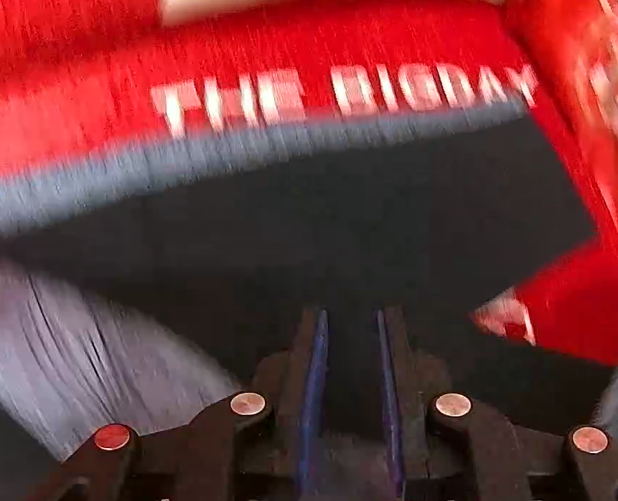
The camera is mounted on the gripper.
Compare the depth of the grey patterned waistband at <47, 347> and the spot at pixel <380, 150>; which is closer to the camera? the grey patterned waistband at <47, 347>
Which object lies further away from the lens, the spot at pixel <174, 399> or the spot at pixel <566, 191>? the spot at pixel <566, 191>
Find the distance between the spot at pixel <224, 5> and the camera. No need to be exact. approximately 0.25 m
